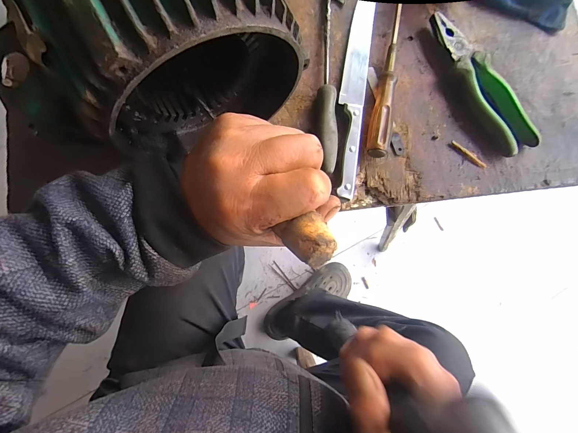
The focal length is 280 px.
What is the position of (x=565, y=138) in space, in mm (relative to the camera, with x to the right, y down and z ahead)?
(354, -100, 364)

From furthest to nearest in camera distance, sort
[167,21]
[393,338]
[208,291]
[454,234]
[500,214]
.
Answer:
[454,234] > [500,214] > [208,291] > [393,338] > [167,21]

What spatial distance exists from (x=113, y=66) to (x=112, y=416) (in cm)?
21.1

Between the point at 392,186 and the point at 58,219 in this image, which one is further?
the point at 392,186

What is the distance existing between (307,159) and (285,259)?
775 millimetres

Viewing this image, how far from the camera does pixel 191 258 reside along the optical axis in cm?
21.2

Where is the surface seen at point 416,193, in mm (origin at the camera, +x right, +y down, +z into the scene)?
(154, -28, 341)

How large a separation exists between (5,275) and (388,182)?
349 mm

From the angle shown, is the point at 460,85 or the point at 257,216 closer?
the point at 257,216

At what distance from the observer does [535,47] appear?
377mm

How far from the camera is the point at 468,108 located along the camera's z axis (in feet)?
1.144

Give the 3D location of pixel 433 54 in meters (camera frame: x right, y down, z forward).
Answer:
(0.186, -0.207, 0.363)

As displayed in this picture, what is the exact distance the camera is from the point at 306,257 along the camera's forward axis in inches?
6.40

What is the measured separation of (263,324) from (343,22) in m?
0.783

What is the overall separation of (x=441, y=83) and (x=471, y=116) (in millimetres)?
56

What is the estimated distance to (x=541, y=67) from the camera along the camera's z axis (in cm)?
37.5

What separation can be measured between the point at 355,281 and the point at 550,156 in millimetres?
665

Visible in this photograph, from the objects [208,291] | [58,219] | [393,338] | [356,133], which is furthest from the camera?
[208,291]

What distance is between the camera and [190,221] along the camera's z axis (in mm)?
197

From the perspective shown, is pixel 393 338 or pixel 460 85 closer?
pixel 393 338

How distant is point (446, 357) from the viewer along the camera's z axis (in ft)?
1.483

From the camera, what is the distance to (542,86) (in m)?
0.369

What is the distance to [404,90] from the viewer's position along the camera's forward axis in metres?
0.356
